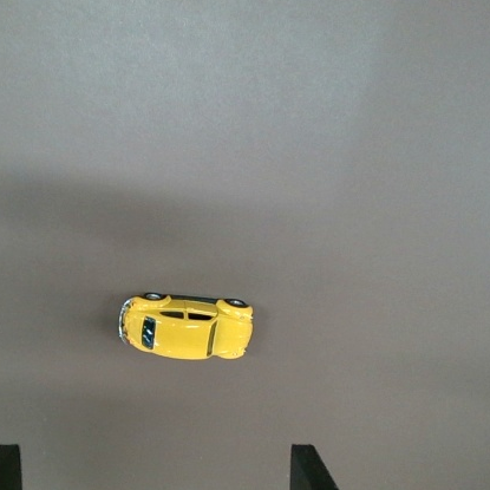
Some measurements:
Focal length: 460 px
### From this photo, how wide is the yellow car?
0.049m.

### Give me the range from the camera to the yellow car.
0.353m.

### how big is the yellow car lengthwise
0.106m.

